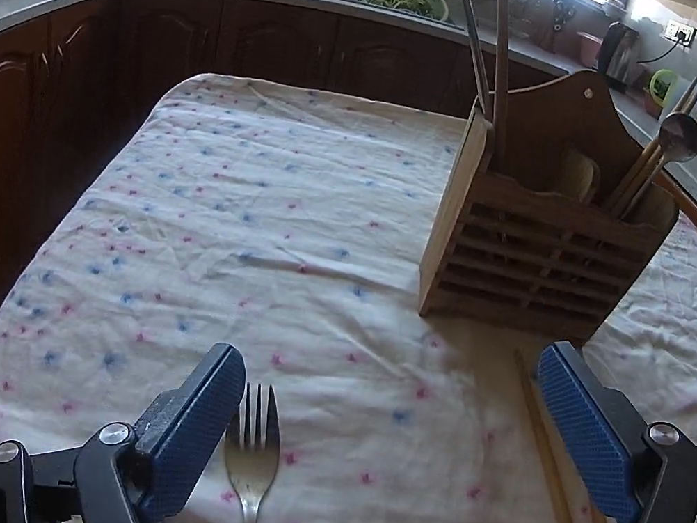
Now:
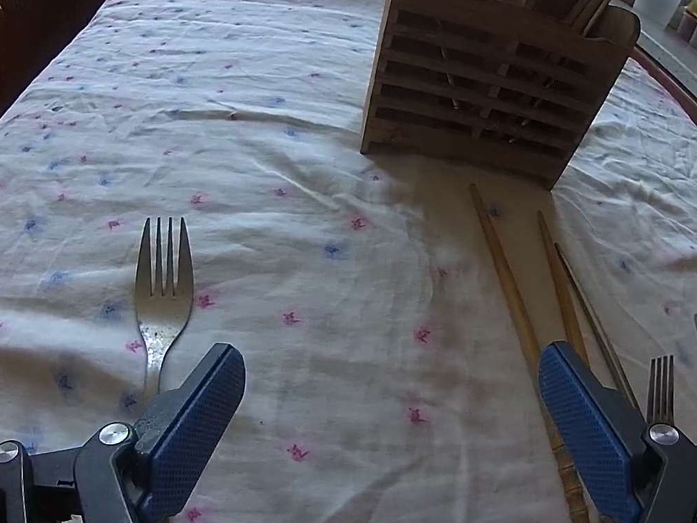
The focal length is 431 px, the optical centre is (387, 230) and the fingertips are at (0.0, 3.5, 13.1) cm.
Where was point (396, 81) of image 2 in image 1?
[461, 261]
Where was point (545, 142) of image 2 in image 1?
[582, 310]
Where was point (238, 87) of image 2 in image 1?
[303, 233]
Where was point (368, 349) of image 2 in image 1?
[430, 505]
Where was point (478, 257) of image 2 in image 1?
[519, 419]
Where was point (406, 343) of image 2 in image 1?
[460, 499]
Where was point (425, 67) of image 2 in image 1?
[487, 251]
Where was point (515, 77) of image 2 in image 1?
[565, 260]
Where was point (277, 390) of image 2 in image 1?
out of view
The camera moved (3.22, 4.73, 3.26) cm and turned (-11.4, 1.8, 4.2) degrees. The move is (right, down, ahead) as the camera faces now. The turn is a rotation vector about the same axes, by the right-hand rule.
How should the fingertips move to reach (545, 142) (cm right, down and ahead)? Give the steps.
Same point in image 1: (582, 310)
Lens distortion: too large to triangulate
Depth ≈ 26.3 cm
Right of the camera ≈ 10.2 cm
Down from the camera ≈ -5.7 cm
Offset = (right, down, depth) - fingertips = (10.2, -5.7, 26.3) - (0.0, 3.5, 13.1) = (10.2, -9.2, 13.2) cm
Between the fingers? no
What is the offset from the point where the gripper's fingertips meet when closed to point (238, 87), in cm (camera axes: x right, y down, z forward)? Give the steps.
Same point in image 1: (303, 233)
Lens distortion: too large to triangulate
Depth ≈ 29.1 cm
Right of the camera ≈ -11.0 cm
Down from the camera ≈ -10.5 cm
Offset = (right, down, depth) - fingertips = (-11.0, -10.5, 29.1) - (0.0, 3.5, 13.1) = (-11.0, -14.0, 16.0) cm
Between the fingers? no
